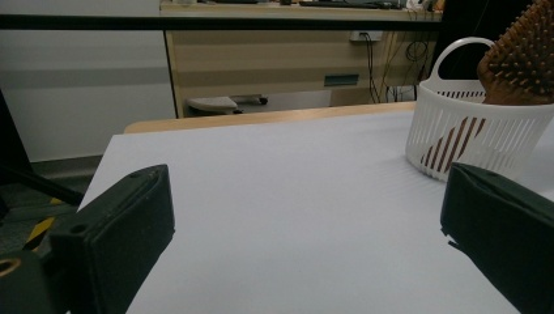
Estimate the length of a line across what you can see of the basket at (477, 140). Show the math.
Real size ≈ 13.4 cm
Edges: (420, 82), (530, 155)
Apparent size = √((530 − 420)² + (155 − 82)²) = 132 px
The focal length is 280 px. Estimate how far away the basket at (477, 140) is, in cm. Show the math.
Distance = focal length × real size ÷ apparent size = 280 × 13.4 ÷ 132 = 28.4 cm
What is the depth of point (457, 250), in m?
0.228
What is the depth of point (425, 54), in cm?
165.1
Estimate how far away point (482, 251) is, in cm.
7.8
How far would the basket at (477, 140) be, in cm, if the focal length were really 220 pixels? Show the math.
Distance = focal length × real size ÷ apparent size = 220 × 13.4 ÷ 132 = 22.3 cm
